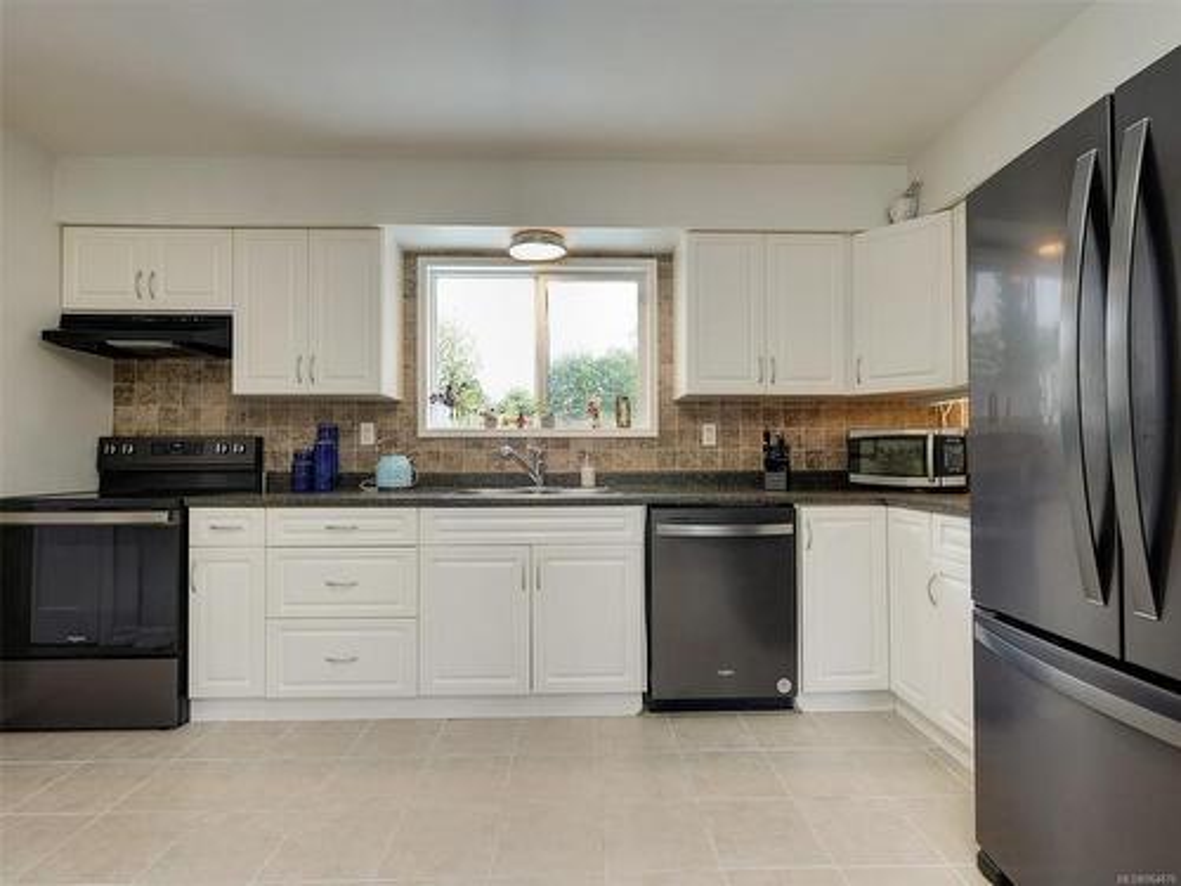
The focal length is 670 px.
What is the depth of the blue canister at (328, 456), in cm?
324.4
